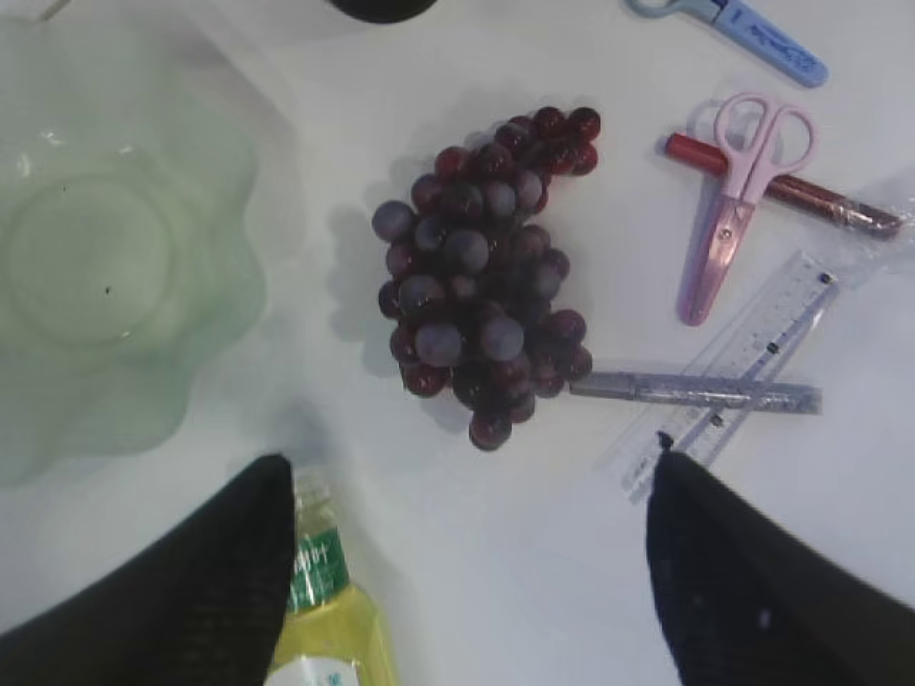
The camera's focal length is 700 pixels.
- Taking the bottle at (335, 643) as reference, does the scissors at (779, 53) lie to the right or left of it in the picture?
- Right.
- Using the bottle at (335, 643) as the origin, is the scissors at (779, 53) up or down along the image's vertical axis?
- Up.
